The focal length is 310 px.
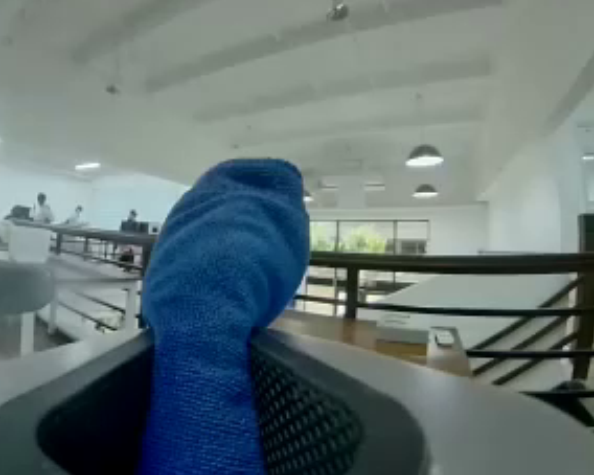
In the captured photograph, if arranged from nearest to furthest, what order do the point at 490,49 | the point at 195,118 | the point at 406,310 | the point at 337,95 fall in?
the point at 406,310
the point at 490,49
the point at 337,95
the point at 195,118

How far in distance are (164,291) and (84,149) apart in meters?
4.896

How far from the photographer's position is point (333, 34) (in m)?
3.349

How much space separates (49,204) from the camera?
11.920ft

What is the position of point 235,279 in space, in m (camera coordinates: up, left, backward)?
(-0.014, 0.020, -0.107)

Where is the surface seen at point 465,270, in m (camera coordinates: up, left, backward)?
(-0.156, -0.717, -1.369)

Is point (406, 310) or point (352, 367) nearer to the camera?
point (352, 367)

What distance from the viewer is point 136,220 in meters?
4.681

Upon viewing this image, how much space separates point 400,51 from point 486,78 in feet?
4.739

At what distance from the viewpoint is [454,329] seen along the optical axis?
1.215 m

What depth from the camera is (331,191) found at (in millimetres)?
6556

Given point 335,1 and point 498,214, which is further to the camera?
point 498,214

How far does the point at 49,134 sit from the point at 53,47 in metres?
1.255

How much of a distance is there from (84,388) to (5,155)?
468.6 centimetres

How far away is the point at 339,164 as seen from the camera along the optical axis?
6.249 metres

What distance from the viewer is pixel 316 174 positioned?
6445mm

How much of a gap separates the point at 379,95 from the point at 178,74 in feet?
10.042

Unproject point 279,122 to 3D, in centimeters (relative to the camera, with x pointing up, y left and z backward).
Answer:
(203.8, 26.0, -543.9)

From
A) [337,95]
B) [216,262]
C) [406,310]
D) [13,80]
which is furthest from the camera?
[337,95]

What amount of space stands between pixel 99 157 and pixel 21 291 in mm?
4871

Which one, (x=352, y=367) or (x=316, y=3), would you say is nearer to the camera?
(x=352, y=367)

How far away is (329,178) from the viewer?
21.142 ft

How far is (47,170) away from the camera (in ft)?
11.415
